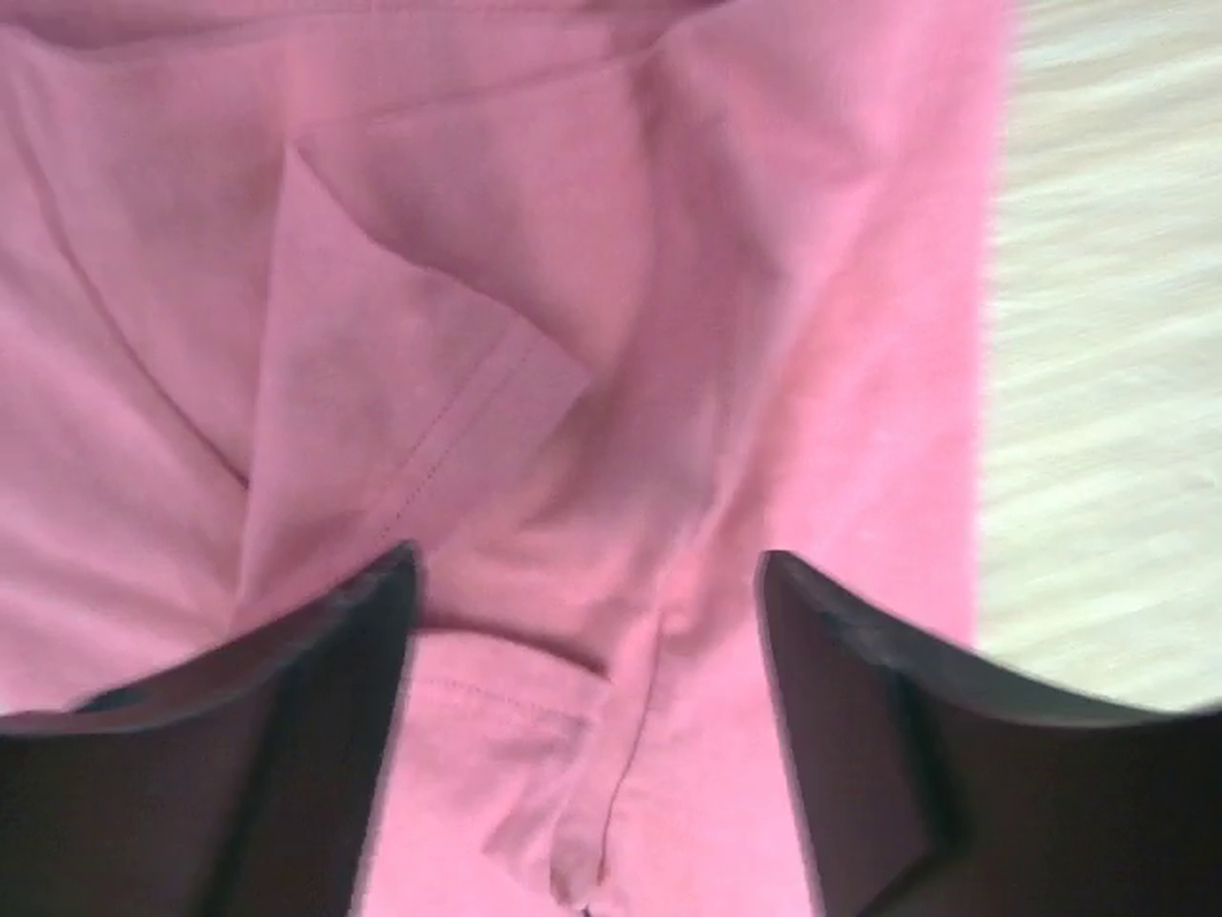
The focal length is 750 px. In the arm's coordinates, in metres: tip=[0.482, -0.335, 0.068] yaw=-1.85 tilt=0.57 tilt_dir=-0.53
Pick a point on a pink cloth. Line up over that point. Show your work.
Pink cloth: pixel (573, 287)
Where the gripper would land: (570, 482)
Error right in the image ≈ 0.001 m
Error up in the image ≈ 0.048 m
Image right, in the arm's axes = (cos(yaw), sin(yaw)) = (cos(-1.85), sin(-1.85)) = (-0.276, -0.961)
Image up, in the arm's axes = (-sin(yaw), cos(yaw)) = (0.961, -0.276)
Move = error right × image right + error up × image up = 0.001 × (-0.276, -0.961) + 0.048 × (0.961, -0.276) = (0.046, -0.014) m
New position = tip + move = (0.482, -0.335) + (0.046, -0.014) = (0.528, -0.349) m
Distance to move = √(0.046² + (-0.014)²) = 0.048 m
Lined up before moving (within 0.02 m)? 0.048 ≥ 0.02, so no
